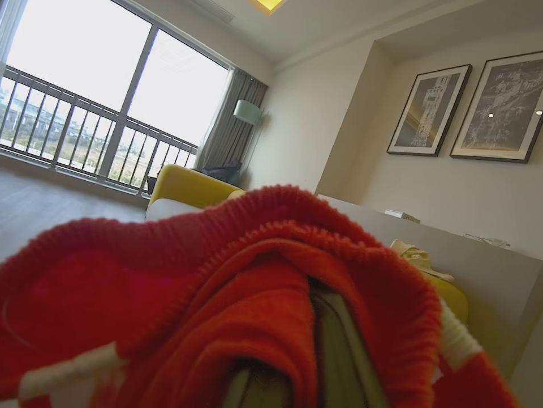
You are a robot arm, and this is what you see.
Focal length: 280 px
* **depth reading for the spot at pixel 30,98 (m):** 2.7
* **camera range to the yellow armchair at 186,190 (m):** 2.5
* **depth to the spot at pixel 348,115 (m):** 2.0
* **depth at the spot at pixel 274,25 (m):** 2.7
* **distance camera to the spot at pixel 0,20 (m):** 2.4
